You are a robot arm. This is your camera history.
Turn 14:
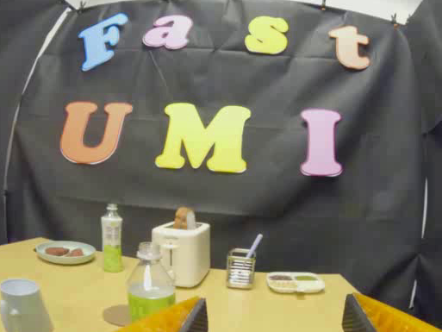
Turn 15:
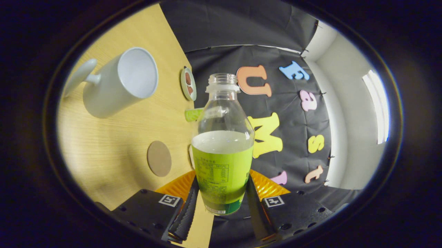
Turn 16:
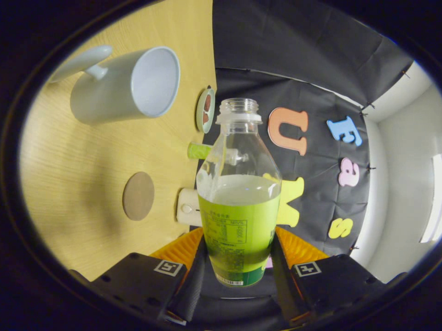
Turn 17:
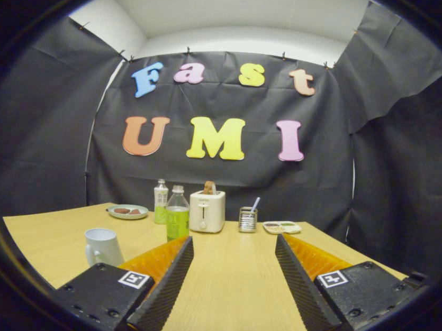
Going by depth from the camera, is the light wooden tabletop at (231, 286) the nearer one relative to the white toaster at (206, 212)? yes
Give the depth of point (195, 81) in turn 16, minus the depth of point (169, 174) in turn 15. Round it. 0.23 m
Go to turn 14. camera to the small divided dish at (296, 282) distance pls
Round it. ~0.67 m
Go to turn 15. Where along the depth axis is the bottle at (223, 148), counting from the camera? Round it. ~0.09 m
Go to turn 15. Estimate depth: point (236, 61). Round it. ~0.79 m
